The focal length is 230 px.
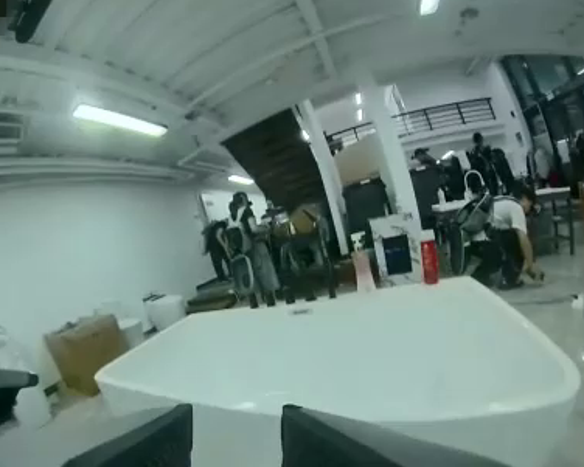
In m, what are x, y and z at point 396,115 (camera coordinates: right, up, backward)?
(3.799, 4.257, -8.328)

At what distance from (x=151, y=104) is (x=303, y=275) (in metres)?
2.85

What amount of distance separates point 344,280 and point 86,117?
3.45 meters

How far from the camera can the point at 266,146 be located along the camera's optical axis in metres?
4.08

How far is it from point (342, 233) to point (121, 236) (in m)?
3.23

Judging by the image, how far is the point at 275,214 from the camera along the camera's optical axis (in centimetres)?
427.3

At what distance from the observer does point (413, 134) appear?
809.7cm

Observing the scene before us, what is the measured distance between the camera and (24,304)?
1.39m

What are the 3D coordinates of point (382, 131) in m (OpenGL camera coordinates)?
(1.125, 1.265, -2.908)

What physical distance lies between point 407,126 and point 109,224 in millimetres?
9534

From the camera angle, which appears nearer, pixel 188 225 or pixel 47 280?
pixel 47 280

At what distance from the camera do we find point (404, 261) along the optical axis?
250.6cm

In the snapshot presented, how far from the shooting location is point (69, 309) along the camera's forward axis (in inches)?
73.64

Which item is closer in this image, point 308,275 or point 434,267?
point 434,267

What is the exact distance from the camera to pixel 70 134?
2000mm

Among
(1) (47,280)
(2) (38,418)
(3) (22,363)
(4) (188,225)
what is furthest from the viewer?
(4) (188,225)

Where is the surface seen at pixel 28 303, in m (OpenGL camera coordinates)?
(-2.788, -0.585, -1.441)

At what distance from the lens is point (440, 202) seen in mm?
2772

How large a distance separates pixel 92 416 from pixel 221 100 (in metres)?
3.86

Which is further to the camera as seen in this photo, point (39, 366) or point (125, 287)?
point (125, 287)

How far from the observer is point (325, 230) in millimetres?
3408

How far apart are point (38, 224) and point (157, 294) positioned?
6.743 feet

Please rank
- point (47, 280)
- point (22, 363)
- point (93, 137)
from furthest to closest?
point (93, 137), point (47, 280), point (22, 363)
